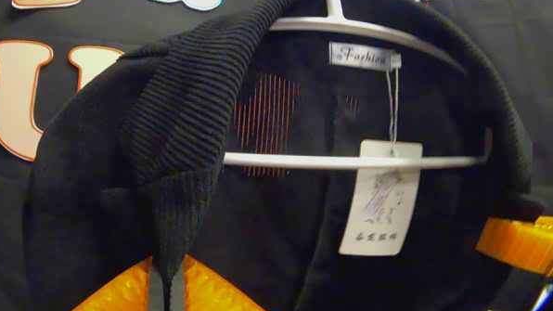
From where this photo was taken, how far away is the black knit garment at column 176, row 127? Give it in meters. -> 0.134
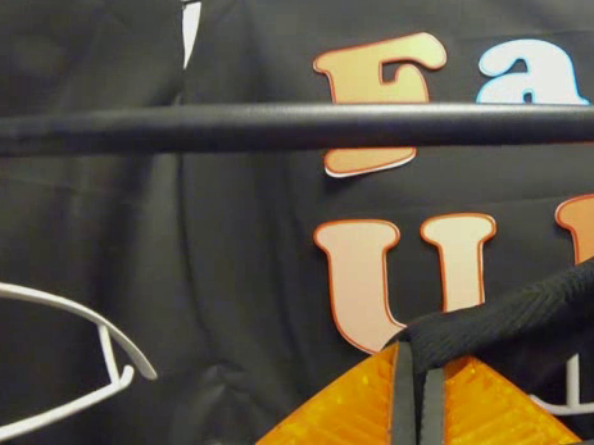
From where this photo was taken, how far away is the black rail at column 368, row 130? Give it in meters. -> 0.133
